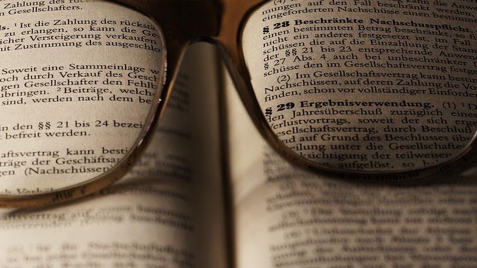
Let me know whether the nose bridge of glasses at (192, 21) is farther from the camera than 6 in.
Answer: yep
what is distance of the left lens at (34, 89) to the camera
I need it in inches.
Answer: The left lens at (34, 89) sits about 9 in away.
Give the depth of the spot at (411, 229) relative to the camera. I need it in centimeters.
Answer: The depth is 22 cm.
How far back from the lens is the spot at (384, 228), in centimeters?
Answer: Maybe 22 cm.
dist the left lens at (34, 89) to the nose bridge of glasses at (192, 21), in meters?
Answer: I get 0.04 m.
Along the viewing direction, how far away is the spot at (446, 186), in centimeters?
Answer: Estimated at 23 cm.
